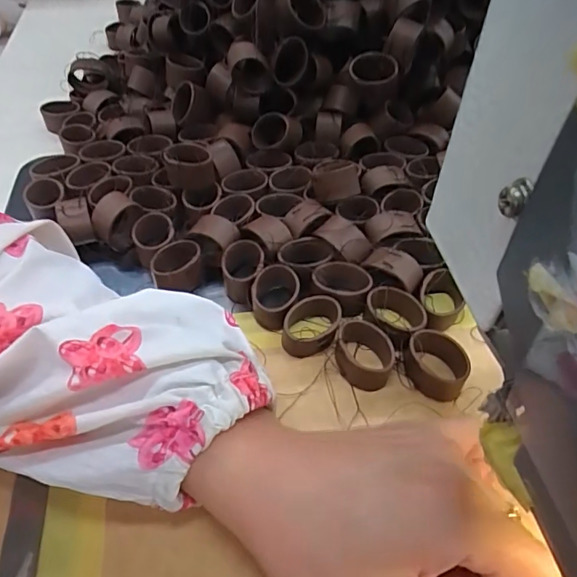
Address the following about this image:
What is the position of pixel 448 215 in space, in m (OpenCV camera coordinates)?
(0.046, -0.021, 0.142)

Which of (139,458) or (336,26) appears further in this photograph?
(336,26)

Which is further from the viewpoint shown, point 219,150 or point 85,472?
point 219,150

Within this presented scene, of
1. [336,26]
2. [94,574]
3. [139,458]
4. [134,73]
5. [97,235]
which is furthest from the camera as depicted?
[134,73]

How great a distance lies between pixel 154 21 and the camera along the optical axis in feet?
1.25

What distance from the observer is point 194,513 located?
205mm

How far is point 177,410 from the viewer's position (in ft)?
0.55

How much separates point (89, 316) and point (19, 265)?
50 mm

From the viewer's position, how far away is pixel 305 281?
0.27m

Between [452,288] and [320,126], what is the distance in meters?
0.16

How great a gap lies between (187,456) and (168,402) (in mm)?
19

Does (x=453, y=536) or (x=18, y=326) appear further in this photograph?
(x=18, y=326)

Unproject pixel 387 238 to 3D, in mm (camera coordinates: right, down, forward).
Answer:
(56, -28, 279)

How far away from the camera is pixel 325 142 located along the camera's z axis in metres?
0.35

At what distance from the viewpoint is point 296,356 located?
9.96 inches

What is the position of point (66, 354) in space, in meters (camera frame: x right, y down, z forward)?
(-0.077, 0.023, 0.171)

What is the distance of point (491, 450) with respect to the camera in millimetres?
144

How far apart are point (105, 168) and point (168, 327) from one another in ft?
0.62

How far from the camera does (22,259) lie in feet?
0.68

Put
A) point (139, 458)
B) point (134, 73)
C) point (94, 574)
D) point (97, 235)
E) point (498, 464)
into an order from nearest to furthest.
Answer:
point (498, 464) → point (139, 458) → point (94, 574) → point (97, 235) → point (134, 73)

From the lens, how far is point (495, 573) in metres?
0.15

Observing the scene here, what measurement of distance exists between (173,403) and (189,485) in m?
0.03

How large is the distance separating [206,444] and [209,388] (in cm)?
1.9
